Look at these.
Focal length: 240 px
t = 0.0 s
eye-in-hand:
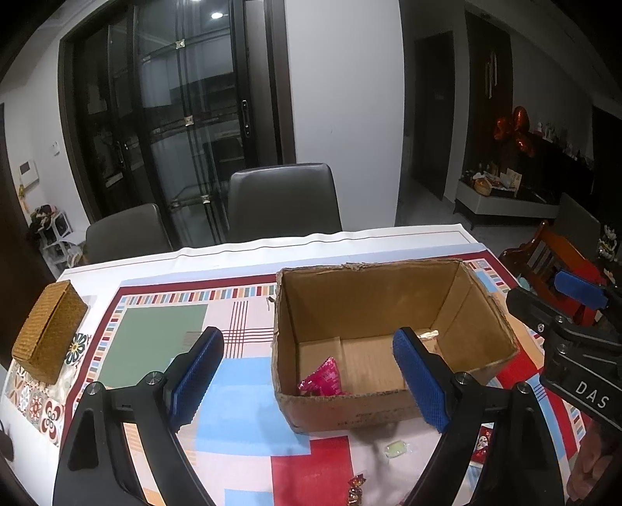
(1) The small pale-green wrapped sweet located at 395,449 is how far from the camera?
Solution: 8.4 inches
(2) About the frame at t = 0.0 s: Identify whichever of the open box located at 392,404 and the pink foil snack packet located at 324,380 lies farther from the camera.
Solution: The pink foil snack packet
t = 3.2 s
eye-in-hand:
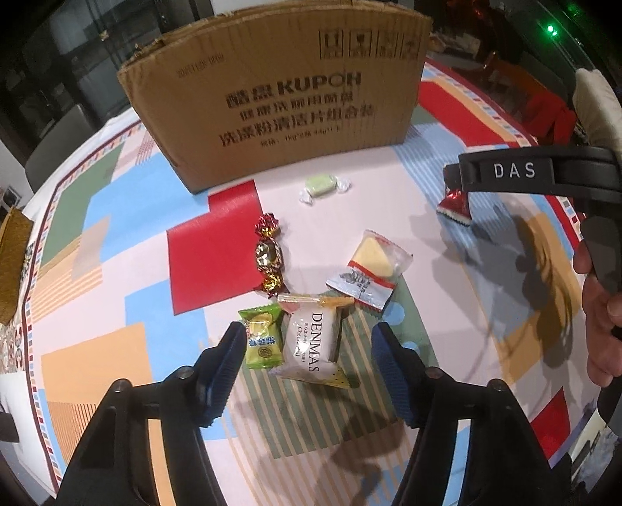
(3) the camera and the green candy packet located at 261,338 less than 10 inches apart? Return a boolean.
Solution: True
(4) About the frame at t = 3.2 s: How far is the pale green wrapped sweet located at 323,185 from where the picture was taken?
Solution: 7.9 inches
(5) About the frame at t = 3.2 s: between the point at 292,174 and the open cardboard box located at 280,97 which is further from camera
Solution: The point at 292,174
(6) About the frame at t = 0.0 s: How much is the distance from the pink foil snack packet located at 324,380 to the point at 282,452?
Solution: 4.4 inches
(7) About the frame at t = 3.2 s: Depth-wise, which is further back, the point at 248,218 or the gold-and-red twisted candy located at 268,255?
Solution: The point at 248,218
